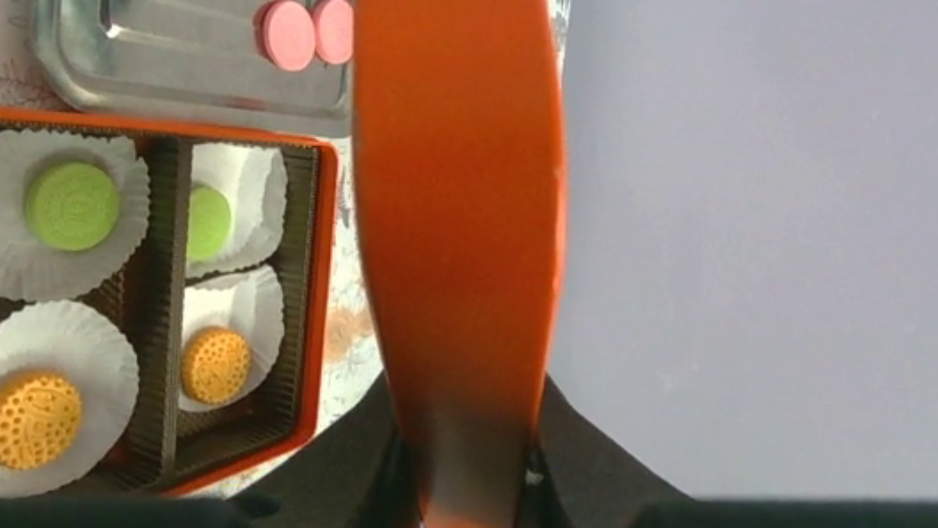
Input: For the shortest reach from an image edge to the green cookie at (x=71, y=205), should the arm enter from the left or right edge?
Options: right | left
Output: left
Input: With x increasing rightward, is the step dx from the image centre to the metal tray at (x=146, y=6) positive?
Options: no | yes
Output: no
